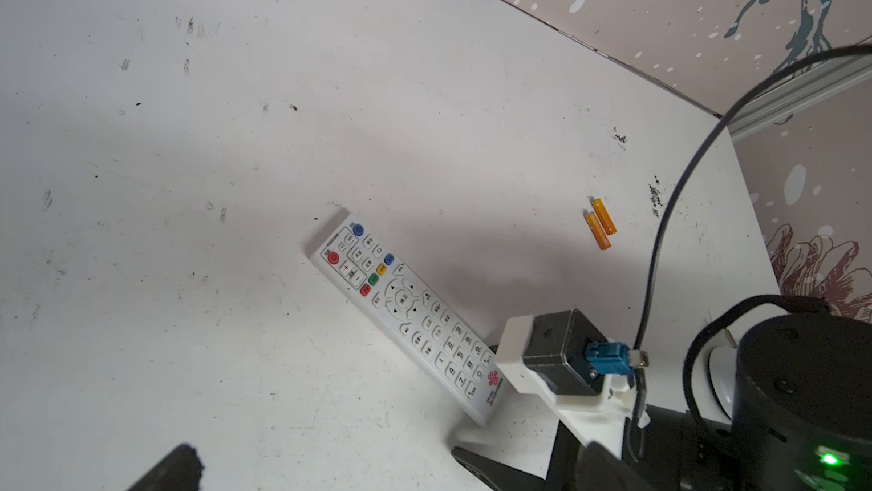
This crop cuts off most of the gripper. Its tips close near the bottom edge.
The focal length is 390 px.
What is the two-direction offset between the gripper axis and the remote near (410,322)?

Move 21 mm right and 95 mm down.

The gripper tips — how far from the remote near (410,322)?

Around 200 mm, I'd say.

